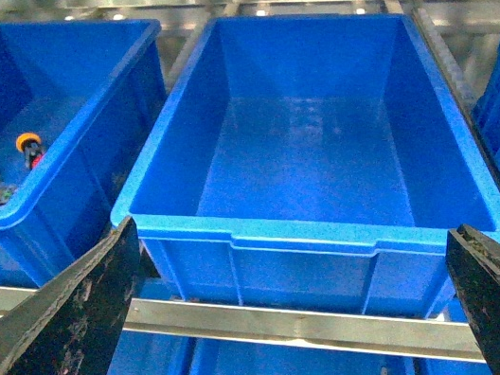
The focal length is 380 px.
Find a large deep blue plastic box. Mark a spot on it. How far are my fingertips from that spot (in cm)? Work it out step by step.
Where the fingertips would meet: at (289, 237), depth ~ 10.0 cm
Large deep blue plastic box: at (309, 167), depth ~ 62.1 cm
Ahead = object depth - fingertip depth = 62.1 - 10.0 = 52.1 cm
Right of the fingertips ~ 7.3 cm
Down from the fingertips ~ 0.2 cm
Total distance = sqrt(ahead**2 + right**2 + down**2) = sqrt(52.1**2 + 7.3**2 + 0.2**2) = 52.6 cm
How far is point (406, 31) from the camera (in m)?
0.626
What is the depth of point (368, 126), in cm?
69.1
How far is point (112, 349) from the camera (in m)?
0.088
